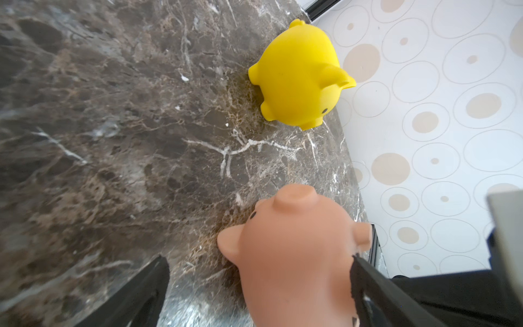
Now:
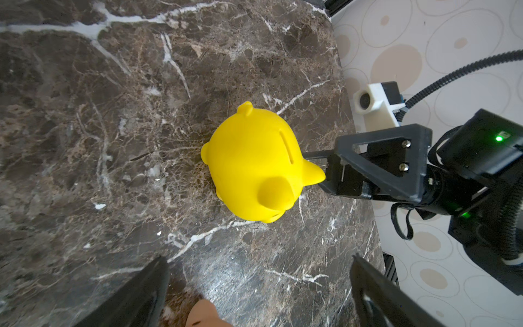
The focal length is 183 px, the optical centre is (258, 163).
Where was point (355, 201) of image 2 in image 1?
[345, 166]
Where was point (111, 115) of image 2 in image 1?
[188, 9]
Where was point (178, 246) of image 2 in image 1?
[241, 143]
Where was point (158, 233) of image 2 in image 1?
[226, 124]
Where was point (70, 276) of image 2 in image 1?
[167, 129]
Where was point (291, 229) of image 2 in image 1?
[310, 168]
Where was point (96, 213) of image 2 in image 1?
[183, 83]
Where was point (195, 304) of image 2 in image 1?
[257, 201]
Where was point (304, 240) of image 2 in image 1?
[319, 182]
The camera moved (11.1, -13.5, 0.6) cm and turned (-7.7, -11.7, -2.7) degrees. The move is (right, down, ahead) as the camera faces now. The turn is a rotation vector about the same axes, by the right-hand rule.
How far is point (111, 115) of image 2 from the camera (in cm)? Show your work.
In image 1: (188, 9)
Lens distortion: small, but non-square pixels can throw off triangulation
Estimated depth ≈ 17.3 cm
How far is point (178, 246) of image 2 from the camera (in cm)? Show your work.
In image 1: (241, 143)
Lens distortion: small
With the camera's turn undone = (241, 143) rotated by (7.7, 11.7, 2.7) degrees = (280, 118)
Disparity in y = 118 − 246 = -128 px
Pixels from centre = 118 − 163 = -45 px
Depth = (focal length × move down − pixels from centre × move ahead) ÷ disparity = (183 × (-13.5) − (-45) × 0.6) ÷ (-128) = (-2470.5 − (-27)) ÷ (-128) = -2443.5 ÷ (-128) = 19.1 cm
